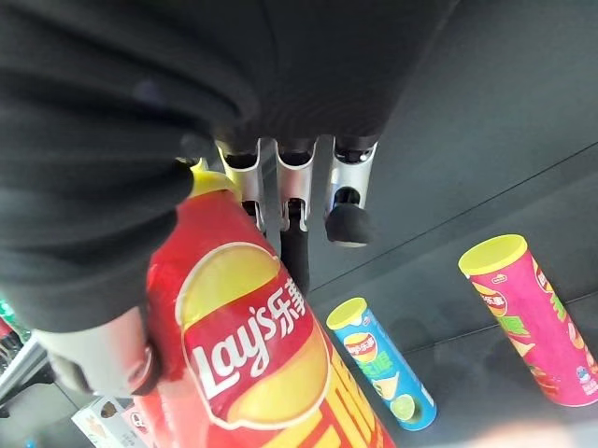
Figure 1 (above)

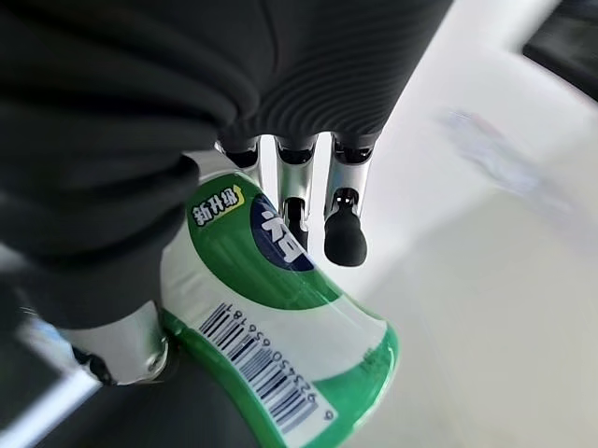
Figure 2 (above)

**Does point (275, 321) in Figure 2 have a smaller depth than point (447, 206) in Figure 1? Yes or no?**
Yes

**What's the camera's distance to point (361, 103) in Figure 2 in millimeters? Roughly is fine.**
71

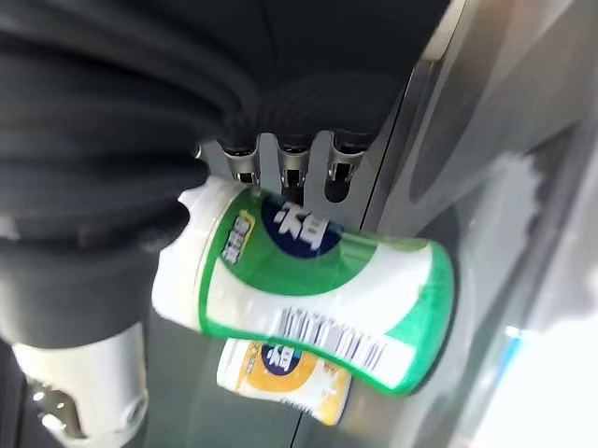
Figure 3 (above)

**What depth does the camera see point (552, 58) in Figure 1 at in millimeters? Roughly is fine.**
373

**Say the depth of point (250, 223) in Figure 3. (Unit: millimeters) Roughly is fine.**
108

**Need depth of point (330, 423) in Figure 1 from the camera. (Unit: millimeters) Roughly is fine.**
86

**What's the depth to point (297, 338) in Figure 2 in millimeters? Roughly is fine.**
76

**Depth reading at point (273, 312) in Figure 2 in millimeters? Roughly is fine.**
77

